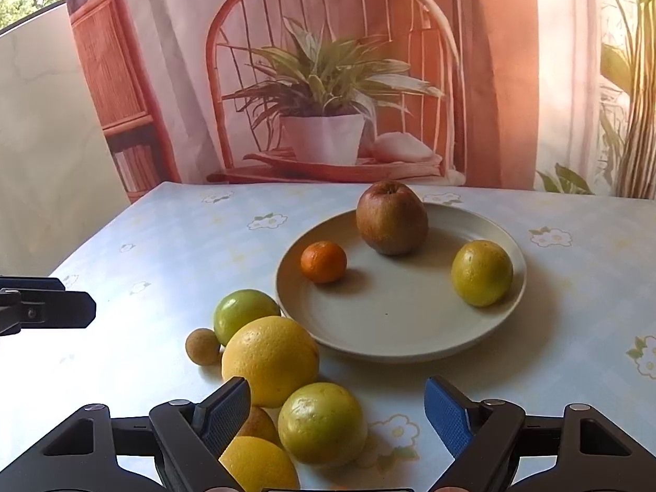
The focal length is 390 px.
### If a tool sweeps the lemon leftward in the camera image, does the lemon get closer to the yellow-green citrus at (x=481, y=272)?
No

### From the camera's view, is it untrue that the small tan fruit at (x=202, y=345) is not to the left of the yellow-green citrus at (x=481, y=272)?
Yes

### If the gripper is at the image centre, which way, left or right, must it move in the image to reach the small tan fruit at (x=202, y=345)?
Left

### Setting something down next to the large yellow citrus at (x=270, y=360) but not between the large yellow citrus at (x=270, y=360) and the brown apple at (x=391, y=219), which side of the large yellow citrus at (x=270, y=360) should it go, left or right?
Left

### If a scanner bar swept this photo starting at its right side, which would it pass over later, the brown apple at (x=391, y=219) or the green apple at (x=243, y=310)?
The green apple

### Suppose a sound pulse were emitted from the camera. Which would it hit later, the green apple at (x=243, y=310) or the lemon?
The green apple

